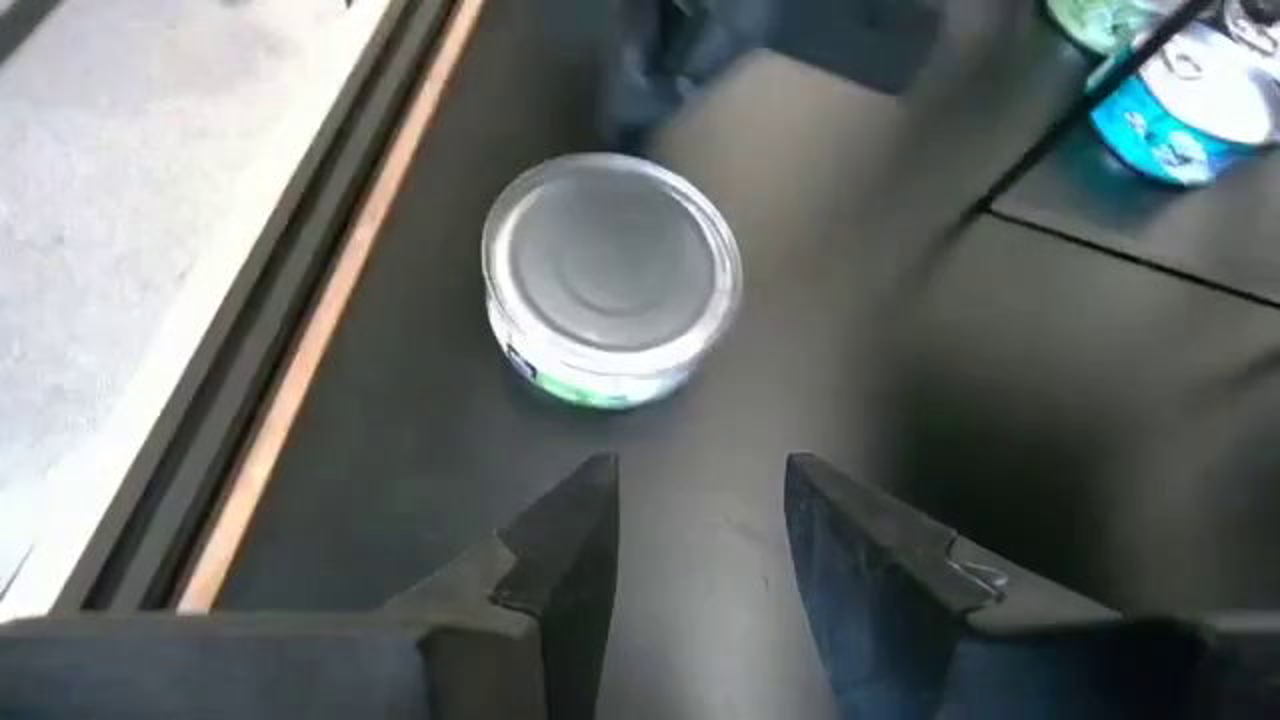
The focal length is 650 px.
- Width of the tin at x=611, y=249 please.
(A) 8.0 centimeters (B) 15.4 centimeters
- (A)
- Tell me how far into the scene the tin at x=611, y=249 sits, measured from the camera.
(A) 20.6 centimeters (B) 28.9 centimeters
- (A)
